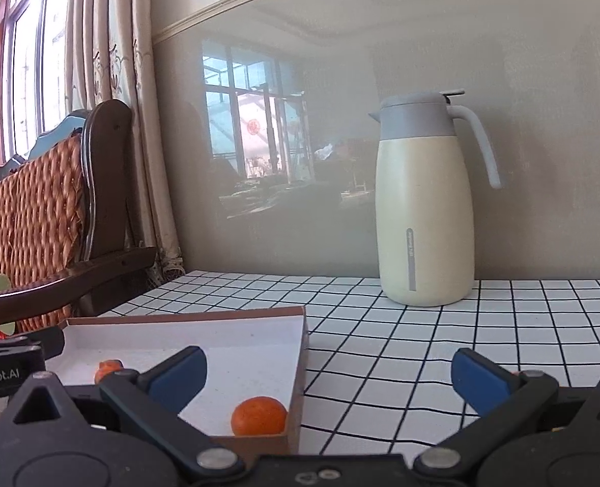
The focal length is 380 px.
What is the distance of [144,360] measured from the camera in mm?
407

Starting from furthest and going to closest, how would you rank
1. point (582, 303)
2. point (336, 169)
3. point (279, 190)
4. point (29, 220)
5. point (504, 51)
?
point (29, 220) → point (279, 190) → point (336, 169) → point (504, 51) → point (582, 303)

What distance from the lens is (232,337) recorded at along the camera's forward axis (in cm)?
42.0

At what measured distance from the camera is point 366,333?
42.5 centimetres

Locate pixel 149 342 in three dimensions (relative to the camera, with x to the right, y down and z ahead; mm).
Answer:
(-187, 120, 432)

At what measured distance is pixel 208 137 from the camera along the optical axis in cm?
75.1

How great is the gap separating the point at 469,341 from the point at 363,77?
0.439 m

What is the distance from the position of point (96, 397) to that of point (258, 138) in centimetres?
66.1

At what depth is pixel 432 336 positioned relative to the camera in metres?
0.391

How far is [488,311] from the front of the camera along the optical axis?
1.386ft

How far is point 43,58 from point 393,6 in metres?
1.551

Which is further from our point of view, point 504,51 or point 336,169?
point 336,169

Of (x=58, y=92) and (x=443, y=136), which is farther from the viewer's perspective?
(x=58, y=92)

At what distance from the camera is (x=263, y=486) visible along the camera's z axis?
0.162ft

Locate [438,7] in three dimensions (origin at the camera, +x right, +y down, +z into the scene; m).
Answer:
(0.210, -0.379, 0.489)

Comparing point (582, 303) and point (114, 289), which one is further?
point (114, 289)

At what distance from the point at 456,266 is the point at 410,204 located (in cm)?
9.9

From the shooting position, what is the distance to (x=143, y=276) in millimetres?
797

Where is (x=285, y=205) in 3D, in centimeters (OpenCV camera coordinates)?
(-2.7, -7.0, 69.7)

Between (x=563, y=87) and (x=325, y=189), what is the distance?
43.1 cm

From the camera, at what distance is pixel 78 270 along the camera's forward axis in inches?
24.41

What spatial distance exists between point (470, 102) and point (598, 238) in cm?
28.7

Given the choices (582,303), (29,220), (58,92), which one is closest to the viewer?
(582,303)
